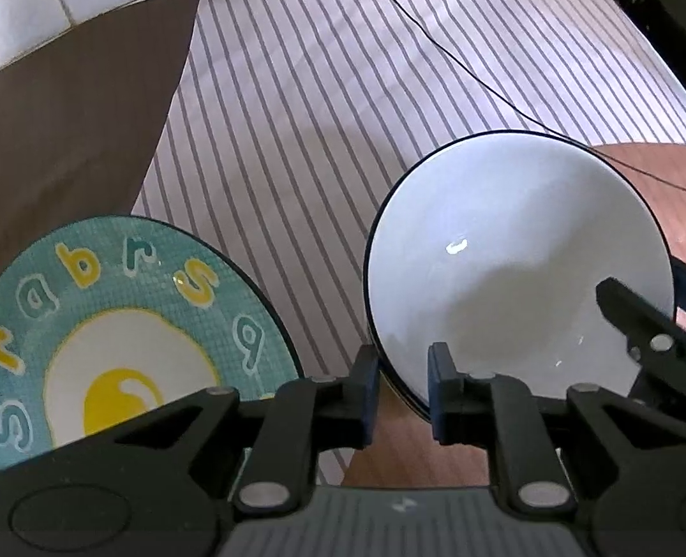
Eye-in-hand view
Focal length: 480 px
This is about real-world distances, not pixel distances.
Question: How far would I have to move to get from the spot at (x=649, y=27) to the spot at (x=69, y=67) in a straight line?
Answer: 45.1 cm

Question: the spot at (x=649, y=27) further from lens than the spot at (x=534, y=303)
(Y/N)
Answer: Y

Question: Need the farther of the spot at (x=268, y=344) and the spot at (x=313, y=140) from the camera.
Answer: the spot at (x=313, y=140)

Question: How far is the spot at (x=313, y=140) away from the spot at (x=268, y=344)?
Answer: 12.1 cm

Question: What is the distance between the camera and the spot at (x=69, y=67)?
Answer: 27.4 cm

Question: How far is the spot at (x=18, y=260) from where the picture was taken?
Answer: 19.5 cm

